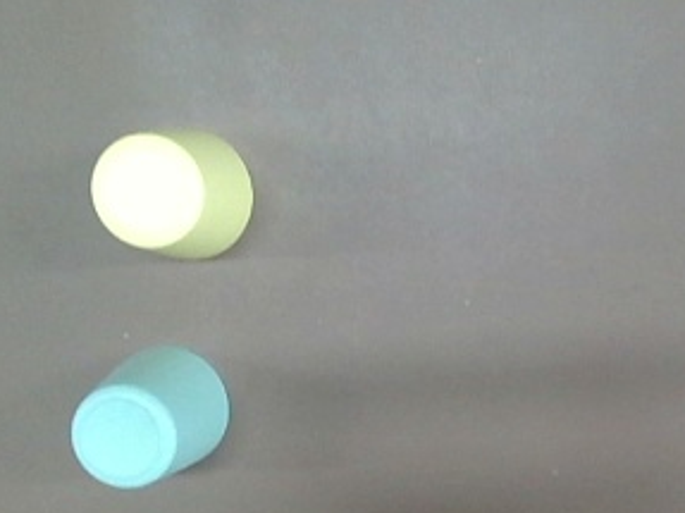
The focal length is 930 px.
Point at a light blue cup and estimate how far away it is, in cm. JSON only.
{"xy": [153, 418], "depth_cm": 48.4}
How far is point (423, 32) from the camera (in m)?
0.524
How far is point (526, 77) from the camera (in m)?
0.529
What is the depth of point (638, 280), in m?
0.551
